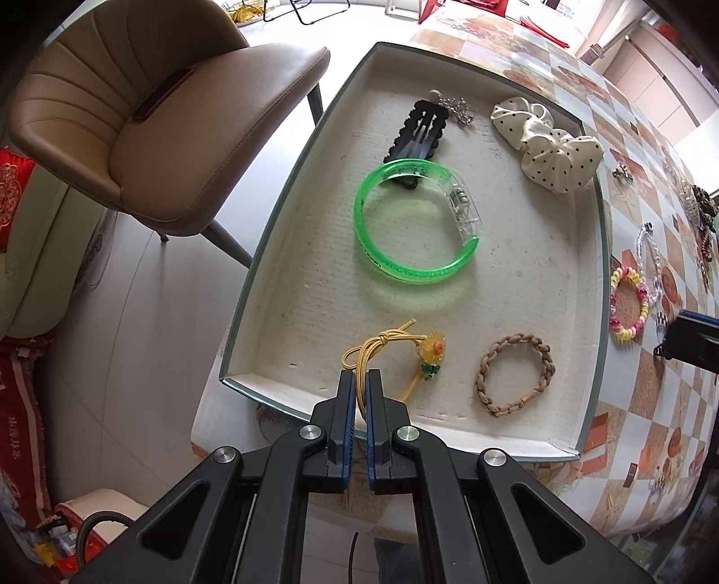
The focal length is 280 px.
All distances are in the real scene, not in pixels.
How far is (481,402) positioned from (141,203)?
1.659 ft

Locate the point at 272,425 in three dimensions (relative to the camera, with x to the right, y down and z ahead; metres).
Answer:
(-0.052, 0.069, 0.145)

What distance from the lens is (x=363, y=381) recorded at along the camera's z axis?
113mm

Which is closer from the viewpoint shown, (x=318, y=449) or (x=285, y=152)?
(x=318, y=449)

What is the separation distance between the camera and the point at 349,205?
0.546 feet

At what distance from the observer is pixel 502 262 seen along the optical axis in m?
0.163

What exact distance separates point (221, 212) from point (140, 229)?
1.287 ft

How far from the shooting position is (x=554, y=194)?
17.4 cm

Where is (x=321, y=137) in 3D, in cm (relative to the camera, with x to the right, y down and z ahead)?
(-2.6, -10.4, 14.6)

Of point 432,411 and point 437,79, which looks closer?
point 432,411

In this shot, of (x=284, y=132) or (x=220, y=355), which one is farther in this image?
(x=284, y=132)

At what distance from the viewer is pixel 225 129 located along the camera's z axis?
0.327 m

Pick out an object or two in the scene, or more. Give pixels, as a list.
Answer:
- braided tan bracelet [515,375]
- yellow elastic hair tie [396,355]

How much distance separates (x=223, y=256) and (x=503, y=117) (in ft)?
2.641

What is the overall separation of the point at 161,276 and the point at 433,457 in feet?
3.244

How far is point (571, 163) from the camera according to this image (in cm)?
14.4

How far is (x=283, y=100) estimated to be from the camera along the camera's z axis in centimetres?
35.7

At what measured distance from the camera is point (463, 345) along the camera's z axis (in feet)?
0.506
